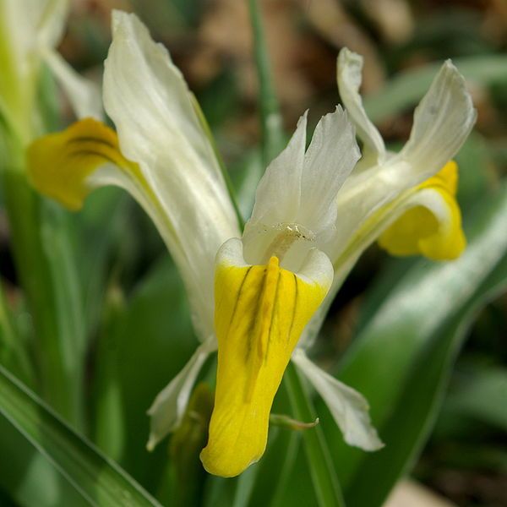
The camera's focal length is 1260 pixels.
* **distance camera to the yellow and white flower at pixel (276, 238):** 4.9 inches
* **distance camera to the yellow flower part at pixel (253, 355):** 4.6 inches
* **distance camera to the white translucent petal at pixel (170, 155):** 5.3 inches
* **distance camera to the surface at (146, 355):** 6.7 inches
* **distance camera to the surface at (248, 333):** 4.6 inches
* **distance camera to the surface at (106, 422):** 6.6 inches
